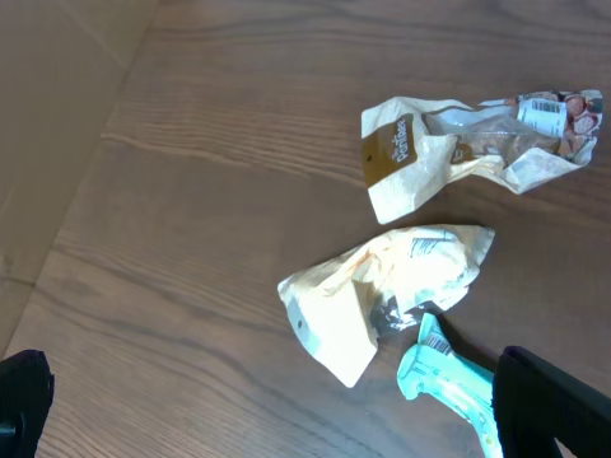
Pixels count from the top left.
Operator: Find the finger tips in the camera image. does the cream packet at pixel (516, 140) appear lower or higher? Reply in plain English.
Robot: In the camera image, the cream packet at pixel (516, 140) appears higher than the finger tips.
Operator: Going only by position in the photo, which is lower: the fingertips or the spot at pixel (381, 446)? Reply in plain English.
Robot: In the photo, the spot at pixel (381, 446) appears lower than the fingertips.
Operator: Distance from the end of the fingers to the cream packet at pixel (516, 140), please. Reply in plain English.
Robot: About 15.4 in straight-line.
